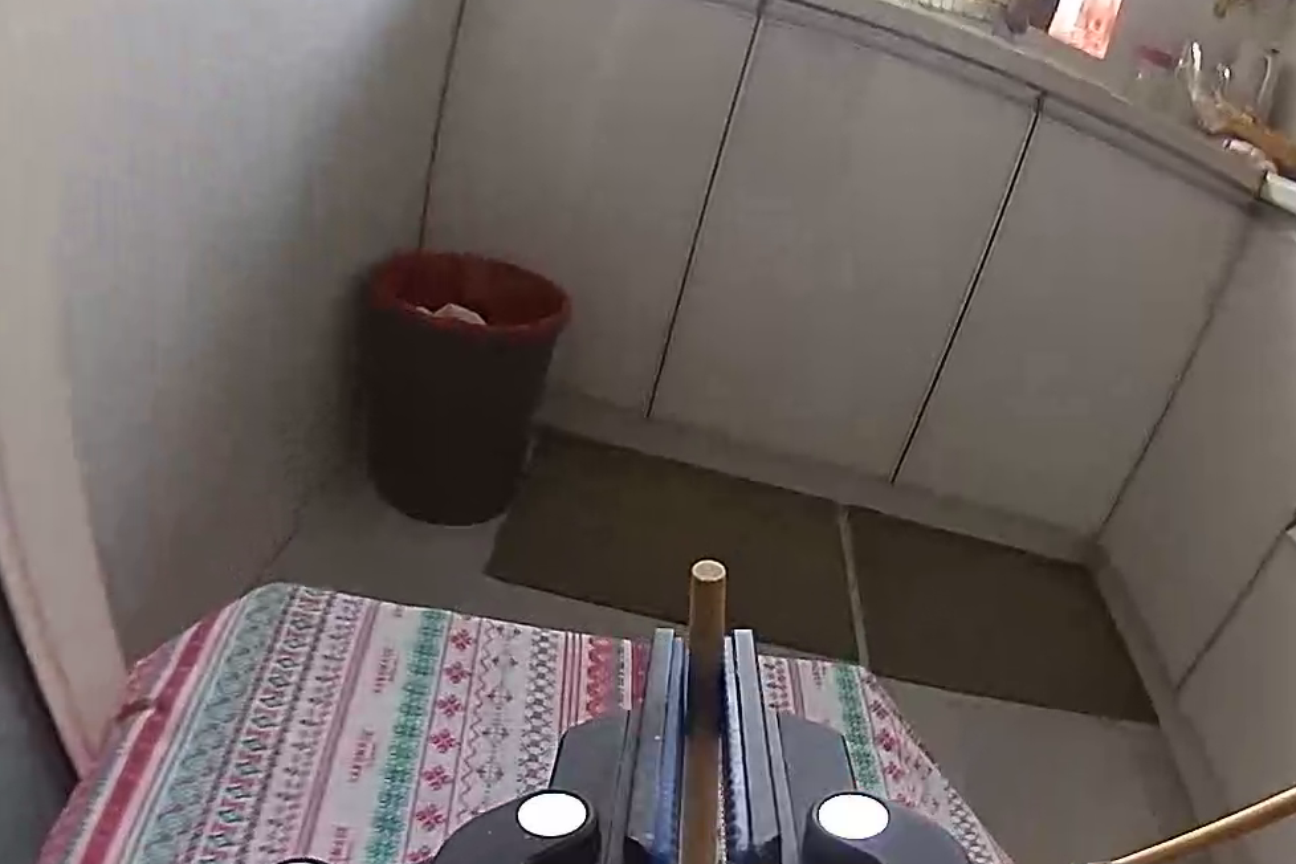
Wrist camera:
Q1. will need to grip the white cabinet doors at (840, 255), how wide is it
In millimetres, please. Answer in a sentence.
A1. Width-wise, the white cabinet doors at (840, 255) comes in at 389 millimetres.

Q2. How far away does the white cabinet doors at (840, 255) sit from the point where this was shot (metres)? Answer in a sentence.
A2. The white cabinet doors at (840, 255) sits 1.110 metres from the camera.

